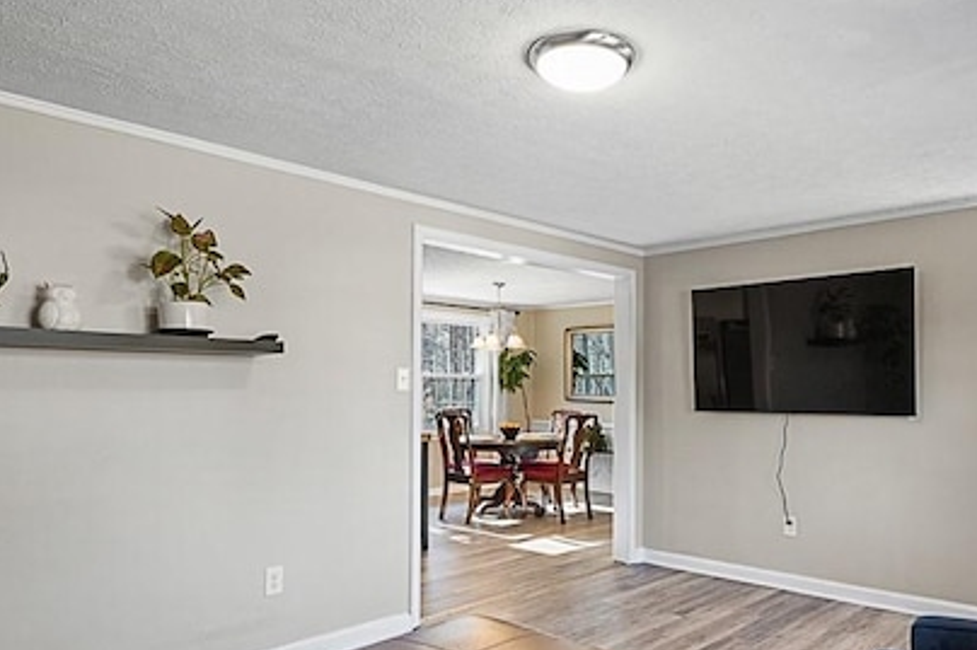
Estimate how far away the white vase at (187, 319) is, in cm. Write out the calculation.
Edge pixels: (156, 316), (209, 318)
Physical span ≈ 20.9 cm
Span in pixels = √((209 - 156)² + (318 - 316)²) = 53 px
Focal length ≈ 780 px
Distance from the camera = focal length · physical span / span in pixels = 780 · 20.9 / 53 = 307.6 cm
